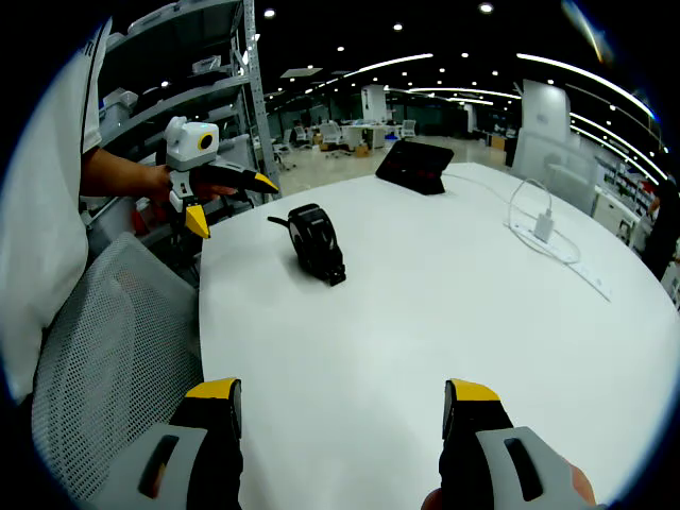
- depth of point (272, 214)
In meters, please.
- 0.500 m.
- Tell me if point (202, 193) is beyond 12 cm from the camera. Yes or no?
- Yes.
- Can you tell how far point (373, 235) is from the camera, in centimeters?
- 37.8 cm.
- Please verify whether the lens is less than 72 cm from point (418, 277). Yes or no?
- Yes.
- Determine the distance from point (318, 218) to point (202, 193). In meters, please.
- 0.207 m.
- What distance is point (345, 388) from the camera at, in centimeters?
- 18.2 cm.
